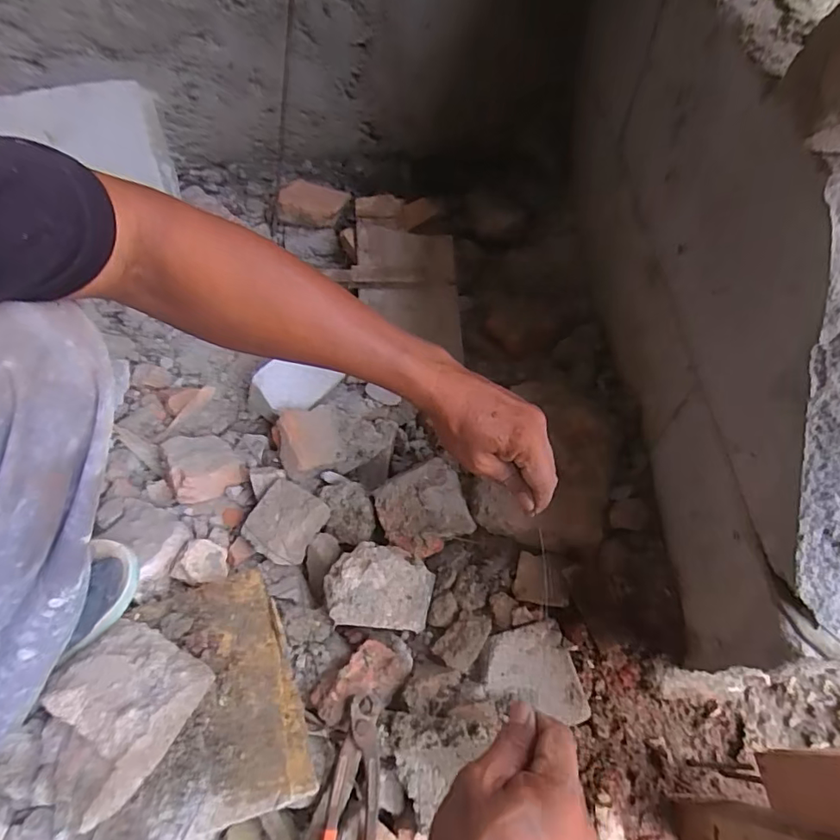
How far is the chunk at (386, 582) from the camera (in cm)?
55.1
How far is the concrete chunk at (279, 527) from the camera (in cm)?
60.1
